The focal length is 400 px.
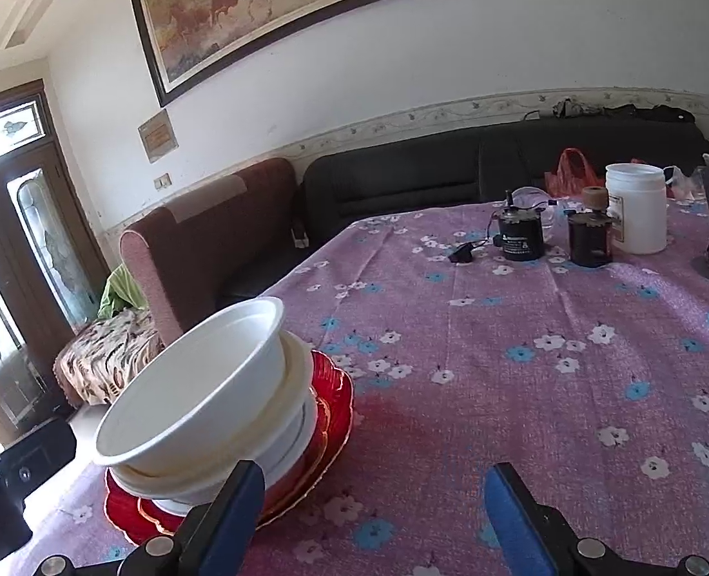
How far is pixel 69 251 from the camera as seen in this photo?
2.689 meters

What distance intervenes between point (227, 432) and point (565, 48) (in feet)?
6.103

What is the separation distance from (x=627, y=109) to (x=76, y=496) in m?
1.936

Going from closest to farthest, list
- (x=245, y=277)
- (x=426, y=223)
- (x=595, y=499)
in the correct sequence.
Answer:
(x=595, y=499)
(x=426, y=223)
(x=245, y=277)

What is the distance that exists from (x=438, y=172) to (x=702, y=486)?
5.016 feet

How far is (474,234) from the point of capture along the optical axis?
603 millimetres

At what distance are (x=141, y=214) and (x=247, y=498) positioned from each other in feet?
10.146

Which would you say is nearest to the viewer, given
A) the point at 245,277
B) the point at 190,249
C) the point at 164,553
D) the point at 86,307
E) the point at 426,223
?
the point at 164,553

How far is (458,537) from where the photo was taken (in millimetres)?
177

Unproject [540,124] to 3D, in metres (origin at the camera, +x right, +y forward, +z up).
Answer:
(0.719, 1.371, 0.687)

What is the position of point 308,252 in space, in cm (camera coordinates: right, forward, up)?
(-19.7, 169.2, 15.6)

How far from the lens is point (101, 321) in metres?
2.390

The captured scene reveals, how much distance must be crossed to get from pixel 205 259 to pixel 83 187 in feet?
7.574

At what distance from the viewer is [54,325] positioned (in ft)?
8.089

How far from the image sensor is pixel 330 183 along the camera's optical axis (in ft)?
5.776

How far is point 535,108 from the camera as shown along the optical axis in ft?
4.840

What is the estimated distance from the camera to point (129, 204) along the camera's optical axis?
2.674m

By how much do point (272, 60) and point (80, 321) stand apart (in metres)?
2.505

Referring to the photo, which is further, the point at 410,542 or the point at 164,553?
the point at 410,542

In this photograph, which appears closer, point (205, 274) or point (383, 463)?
point (383, 463)

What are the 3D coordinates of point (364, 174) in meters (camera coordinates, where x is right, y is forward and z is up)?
(0.040, 1.695, 0.503)

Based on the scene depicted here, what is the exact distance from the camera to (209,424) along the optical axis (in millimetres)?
163

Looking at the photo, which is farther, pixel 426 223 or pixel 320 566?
pixel 426 223
